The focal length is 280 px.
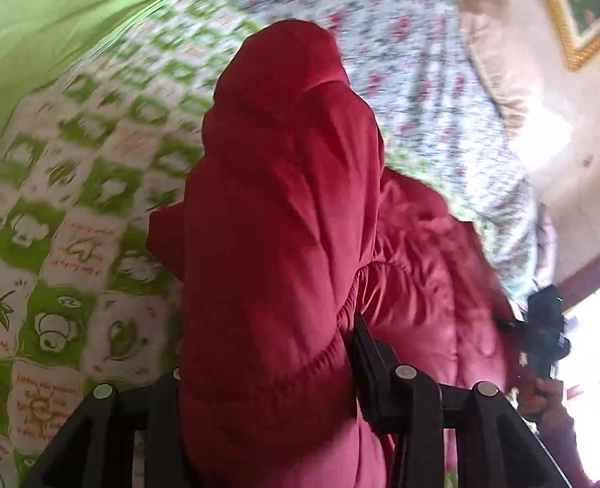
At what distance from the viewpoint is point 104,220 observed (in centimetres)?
15.3

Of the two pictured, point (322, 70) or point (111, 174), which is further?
point (111, 174)

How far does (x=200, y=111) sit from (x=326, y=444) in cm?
30.2

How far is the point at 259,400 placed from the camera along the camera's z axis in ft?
0.228

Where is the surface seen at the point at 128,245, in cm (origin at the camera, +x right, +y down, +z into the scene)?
(-11.1, 0.1, 16.0)

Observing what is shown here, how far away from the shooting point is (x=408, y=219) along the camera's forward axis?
0.218 meters

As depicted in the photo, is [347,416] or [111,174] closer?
[347,416]

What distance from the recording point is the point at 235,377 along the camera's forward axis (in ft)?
0.234

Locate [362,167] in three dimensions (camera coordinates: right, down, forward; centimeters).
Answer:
(2.6, -3.2, 11.3)

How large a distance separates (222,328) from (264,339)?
0.013 metres

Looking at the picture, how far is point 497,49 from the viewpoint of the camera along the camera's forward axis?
16.08 inches

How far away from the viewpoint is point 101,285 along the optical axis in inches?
5.38

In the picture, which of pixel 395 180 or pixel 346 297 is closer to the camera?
pixel 346 297

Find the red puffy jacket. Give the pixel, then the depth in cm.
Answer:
(280,230), 8.7 cm

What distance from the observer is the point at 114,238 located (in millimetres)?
154

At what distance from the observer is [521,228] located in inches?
34.92

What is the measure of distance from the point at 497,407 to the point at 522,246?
123.2cm

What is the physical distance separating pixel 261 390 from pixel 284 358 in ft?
0.037

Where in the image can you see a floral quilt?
(400, 37)

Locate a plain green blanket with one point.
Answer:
(33,37)
